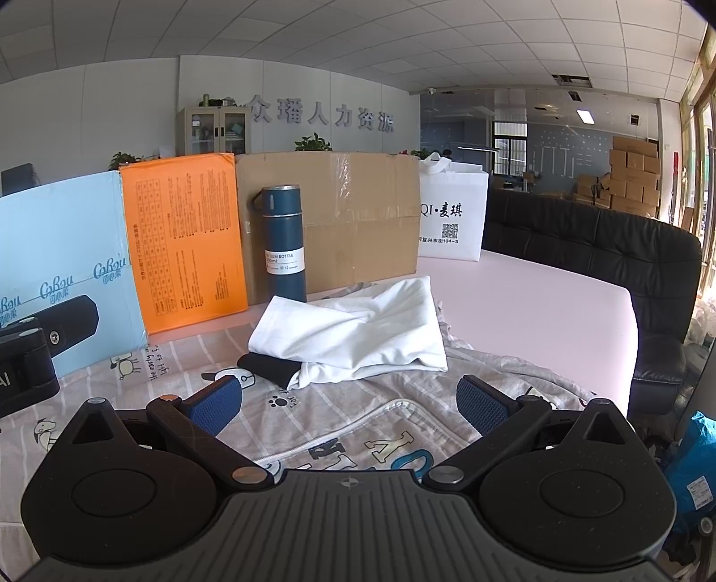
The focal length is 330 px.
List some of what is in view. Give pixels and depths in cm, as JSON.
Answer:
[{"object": "white bag", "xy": [452, 215], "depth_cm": 84.8}, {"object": "cardboard box", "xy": [331, 224], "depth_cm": 65.4}, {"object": "zipper", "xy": [340, 431], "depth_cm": 31.2}, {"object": "black sofa", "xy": [627, 260], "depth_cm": 120.0}, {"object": "pink table", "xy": [537, 314], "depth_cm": 56.4}, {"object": "dark blue vacuum bottle", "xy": [283, 249], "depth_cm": 53.9}]

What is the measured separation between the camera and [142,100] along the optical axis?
9.492 ft

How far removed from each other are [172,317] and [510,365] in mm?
527

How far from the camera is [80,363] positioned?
1.198 feet

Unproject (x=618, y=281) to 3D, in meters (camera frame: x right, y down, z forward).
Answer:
(1.335, -0.083, 1.235)

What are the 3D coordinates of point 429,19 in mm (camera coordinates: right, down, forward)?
(844, -2817, 2419)

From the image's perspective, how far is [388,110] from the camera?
5.293 metres

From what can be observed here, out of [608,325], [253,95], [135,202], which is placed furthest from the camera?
[253,95]

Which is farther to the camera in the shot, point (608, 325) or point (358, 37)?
point (358, 37)

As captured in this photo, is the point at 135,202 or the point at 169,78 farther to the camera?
the point at 169,78

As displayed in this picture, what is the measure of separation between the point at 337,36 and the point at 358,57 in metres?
0.879

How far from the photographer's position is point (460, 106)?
5.291 meters

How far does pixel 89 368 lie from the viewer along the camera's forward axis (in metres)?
0.373

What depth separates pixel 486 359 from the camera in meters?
0.369

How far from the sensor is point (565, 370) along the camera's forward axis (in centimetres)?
38.4

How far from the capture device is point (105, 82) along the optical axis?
2.478 meters

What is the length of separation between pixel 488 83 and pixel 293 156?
548.9cm

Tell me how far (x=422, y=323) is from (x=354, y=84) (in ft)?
18.248
